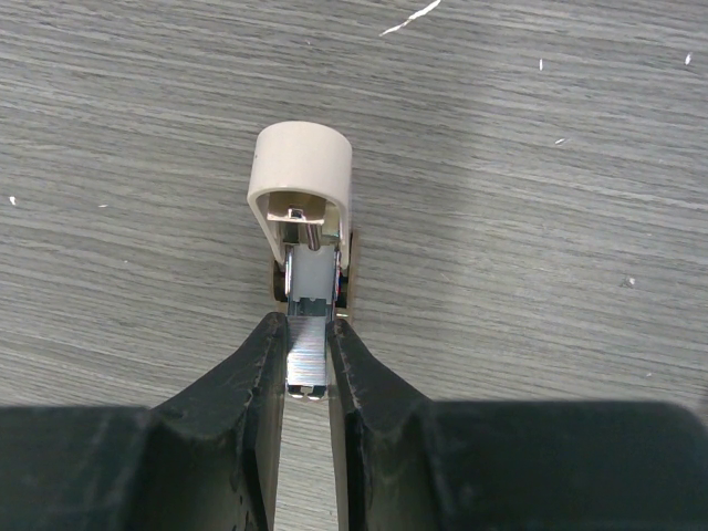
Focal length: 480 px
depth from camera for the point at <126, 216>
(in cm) 17.0 cm
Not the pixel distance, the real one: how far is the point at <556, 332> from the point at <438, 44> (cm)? 10.6 cm
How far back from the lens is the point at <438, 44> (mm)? 155 mm
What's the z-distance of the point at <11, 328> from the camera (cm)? 18.1 cm
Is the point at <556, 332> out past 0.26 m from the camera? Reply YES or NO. NO
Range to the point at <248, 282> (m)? 0.174 m
